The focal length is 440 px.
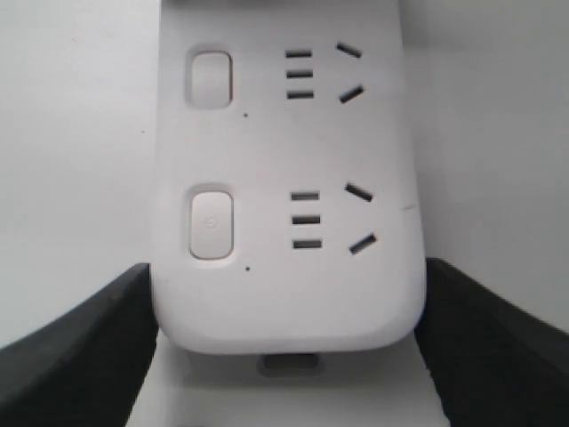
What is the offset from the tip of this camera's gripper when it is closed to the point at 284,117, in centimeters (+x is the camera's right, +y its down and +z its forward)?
(-0.1, -5.3, 0.1)

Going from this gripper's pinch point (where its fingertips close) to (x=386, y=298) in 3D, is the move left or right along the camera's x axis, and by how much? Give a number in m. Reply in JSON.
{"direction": "right", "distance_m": 0.023}

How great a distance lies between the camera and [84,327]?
0.085 m

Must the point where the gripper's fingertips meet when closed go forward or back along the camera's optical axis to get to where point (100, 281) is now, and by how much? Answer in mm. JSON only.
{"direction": "forward", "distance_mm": 20}

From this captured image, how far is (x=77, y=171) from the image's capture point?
0.149 metres

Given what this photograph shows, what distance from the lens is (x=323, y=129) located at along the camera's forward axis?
0.392 ft

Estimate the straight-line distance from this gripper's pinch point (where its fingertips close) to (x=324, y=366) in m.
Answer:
0.026

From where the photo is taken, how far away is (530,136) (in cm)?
14.8

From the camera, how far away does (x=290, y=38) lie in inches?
4.94

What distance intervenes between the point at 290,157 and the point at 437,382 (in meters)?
0.065

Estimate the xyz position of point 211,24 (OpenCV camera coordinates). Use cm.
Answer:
(-2.1, -4.9, 12.7)

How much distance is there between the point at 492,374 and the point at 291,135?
0.075 metres

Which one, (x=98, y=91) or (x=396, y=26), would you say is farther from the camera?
(x=98, y=91)

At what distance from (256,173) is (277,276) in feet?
0.091

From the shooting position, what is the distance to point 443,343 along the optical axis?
7.4 cm

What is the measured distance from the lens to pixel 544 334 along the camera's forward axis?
79mm

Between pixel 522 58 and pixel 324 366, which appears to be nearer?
pixel 324 366

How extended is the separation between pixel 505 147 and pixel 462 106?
0.020 meters

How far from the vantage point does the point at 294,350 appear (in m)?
0.107

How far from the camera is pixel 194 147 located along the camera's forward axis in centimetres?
12.0

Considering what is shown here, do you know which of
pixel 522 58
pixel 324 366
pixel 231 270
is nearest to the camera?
pixel 231 270

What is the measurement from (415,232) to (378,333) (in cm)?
2.8

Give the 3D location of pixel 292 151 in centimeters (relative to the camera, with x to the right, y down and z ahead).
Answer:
(0.2, -1.1, 11.8)

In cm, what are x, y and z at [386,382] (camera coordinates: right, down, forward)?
(3.1, 5.6, 13.0)

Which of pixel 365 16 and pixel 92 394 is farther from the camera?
pixel 365 16

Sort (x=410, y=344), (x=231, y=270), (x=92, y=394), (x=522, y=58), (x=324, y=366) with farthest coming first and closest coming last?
(x=522, y=58) > (x=324, y=366) > (x=231, y=270) > (x=410, y=344) > (x=92, y=394)

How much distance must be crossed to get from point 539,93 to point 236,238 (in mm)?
116
